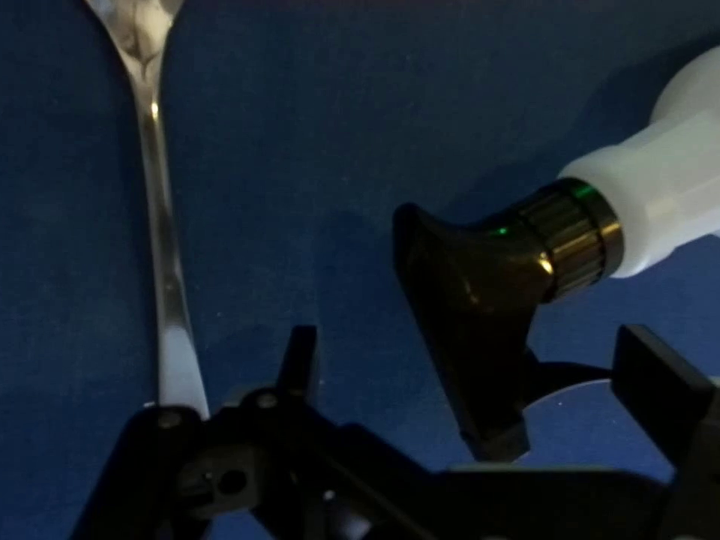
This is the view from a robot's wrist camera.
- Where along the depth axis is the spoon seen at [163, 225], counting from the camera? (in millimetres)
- 148 millimetres.
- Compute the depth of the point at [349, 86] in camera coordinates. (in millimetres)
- 160 millimetres.
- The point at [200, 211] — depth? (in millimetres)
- 153 millimetres.
